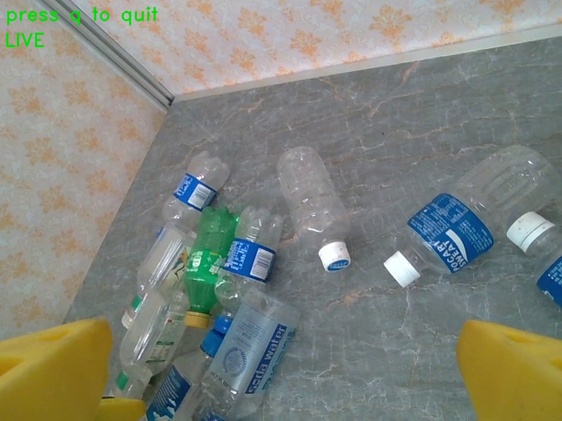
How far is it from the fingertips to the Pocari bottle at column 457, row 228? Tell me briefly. The Pocari bottle at column 457, row 228 is 9.8 inches away.
